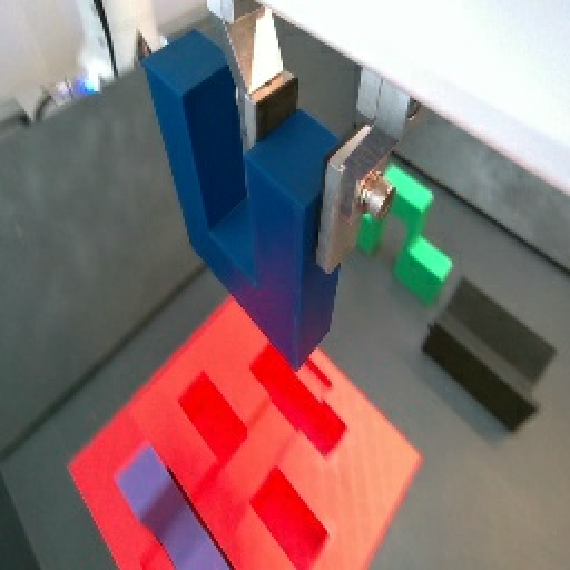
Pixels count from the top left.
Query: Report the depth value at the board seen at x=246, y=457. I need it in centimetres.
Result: Estimated at 32.9 centimetres.
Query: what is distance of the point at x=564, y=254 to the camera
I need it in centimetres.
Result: The point at x=564, y=254 sits about 49.7 centimetres away.
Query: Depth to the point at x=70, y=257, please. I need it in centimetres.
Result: 39.6 centimetres, roughly.
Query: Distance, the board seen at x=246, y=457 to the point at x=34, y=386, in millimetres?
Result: I get 247 millimetres.
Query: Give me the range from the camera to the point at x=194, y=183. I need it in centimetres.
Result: 19.2 centimetres.
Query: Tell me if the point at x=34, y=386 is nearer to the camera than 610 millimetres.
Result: yes
